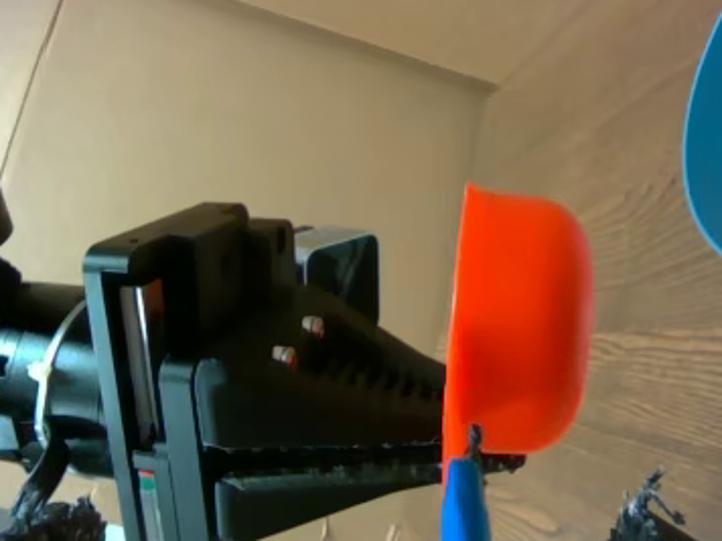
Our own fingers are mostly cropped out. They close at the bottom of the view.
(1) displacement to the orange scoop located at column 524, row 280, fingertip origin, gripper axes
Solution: right 2.9 centimetres / up 2.6 centimetres / forward 3.4 centimetres
